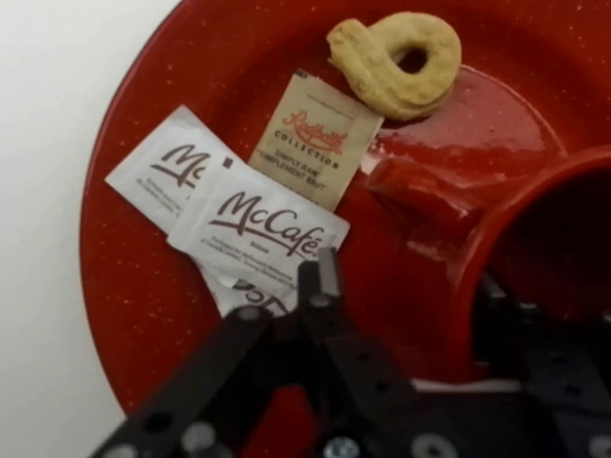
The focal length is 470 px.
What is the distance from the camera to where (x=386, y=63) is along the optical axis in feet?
0.599

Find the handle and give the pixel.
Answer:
(426, 193)

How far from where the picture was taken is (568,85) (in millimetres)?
192

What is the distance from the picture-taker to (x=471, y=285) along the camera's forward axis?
0.394 feet

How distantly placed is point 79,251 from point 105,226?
0.013 meters

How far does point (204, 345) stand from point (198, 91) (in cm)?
11.3

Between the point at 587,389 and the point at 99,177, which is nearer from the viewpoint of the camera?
the point at 587,389

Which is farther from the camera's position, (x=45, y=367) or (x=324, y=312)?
(x=45, y=367)

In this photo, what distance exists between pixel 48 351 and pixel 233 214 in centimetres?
10.0

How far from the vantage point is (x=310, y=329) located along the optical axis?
0.116 meters

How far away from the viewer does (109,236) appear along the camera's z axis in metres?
0.182

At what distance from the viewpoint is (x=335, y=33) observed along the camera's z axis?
0.597ft

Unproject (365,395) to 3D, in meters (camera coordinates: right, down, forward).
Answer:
(0.011, 0.031, 0.086)

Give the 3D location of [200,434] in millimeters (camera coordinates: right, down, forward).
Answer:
(-18, 36, 82)

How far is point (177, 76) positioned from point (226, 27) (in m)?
0.027

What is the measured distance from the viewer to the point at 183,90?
18.2 cm

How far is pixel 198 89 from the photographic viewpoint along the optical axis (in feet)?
0.603

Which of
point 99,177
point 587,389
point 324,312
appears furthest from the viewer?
point 99,177
